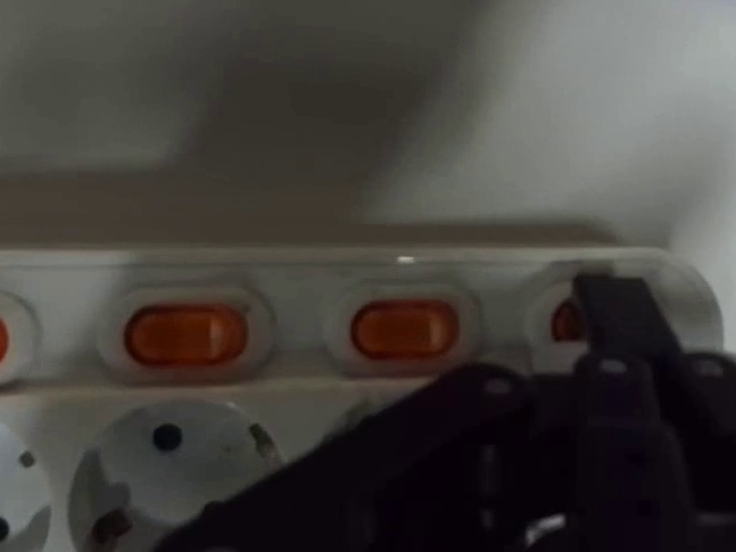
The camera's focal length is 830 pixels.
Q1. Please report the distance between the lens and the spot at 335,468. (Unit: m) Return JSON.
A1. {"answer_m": 0.103}

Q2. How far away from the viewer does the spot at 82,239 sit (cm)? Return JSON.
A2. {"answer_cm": 19.7}

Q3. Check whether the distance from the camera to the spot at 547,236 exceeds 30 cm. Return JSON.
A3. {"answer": false}

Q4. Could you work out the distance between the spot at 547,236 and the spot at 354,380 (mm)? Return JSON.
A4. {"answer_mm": 71}

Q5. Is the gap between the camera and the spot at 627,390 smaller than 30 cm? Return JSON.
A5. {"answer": true}

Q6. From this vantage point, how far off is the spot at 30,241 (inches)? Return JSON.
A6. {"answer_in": 7.7}

